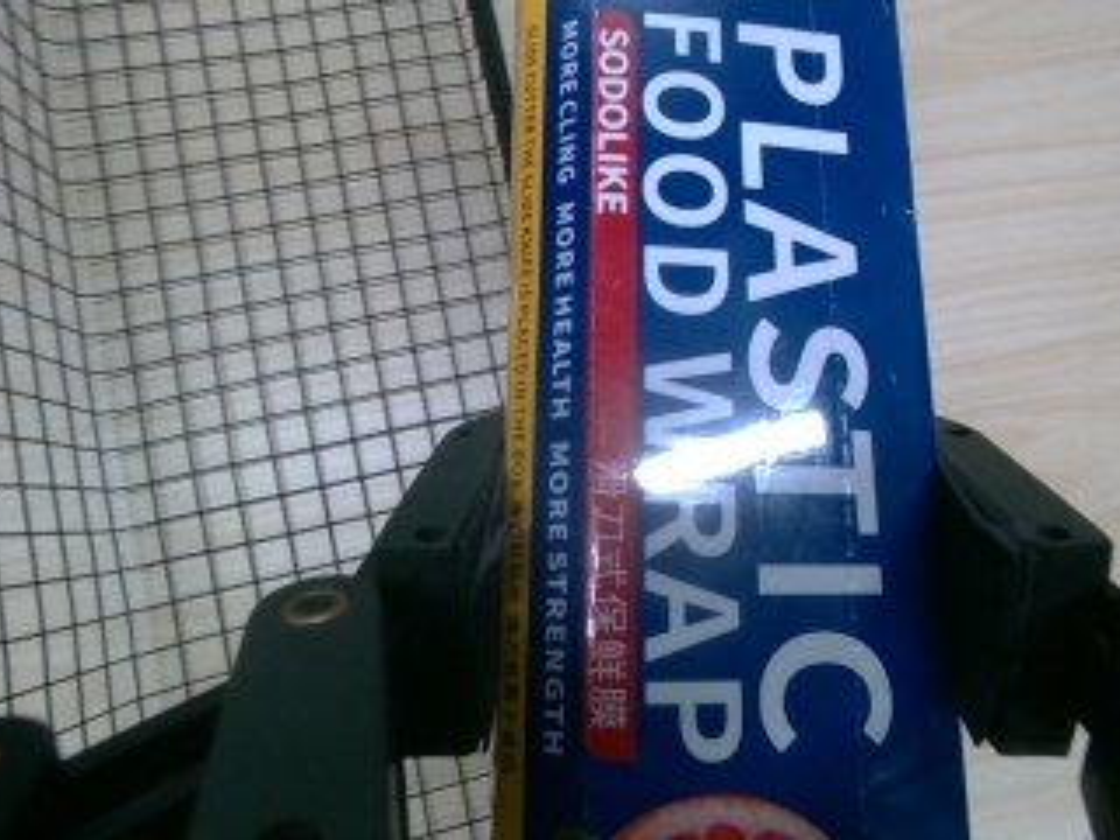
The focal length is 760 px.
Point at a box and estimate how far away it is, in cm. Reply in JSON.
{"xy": [726, 708], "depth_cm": 7.9}
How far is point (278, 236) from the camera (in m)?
0.26
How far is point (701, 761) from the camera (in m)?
0.08
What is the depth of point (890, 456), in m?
0.09
